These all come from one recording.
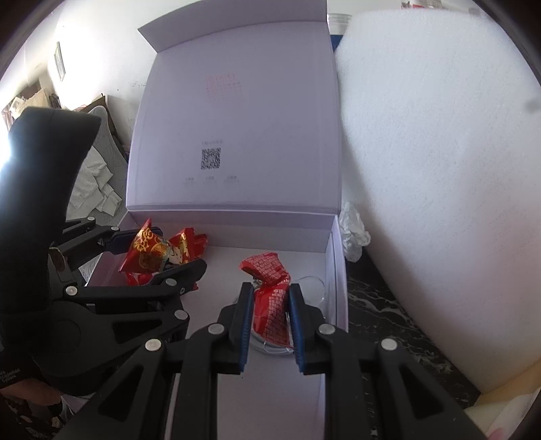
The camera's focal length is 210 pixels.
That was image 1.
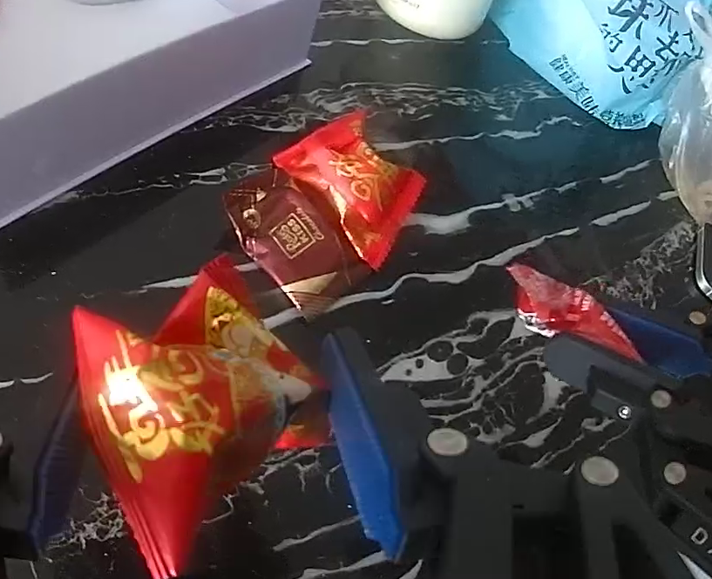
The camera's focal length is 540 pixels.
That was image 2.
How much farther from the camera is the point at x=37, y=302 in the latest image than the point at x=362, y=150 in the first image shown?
1.9 inches.
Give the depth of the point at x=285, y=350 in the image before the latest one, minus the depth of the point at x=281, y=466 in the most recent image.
-2.0 inches.
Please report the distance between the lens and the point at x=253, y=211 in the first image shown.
6.7 inches.
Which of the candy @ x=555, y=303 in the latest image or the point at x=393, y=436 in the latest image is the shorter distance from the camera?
The point at x=393, y=436 in the latest image.
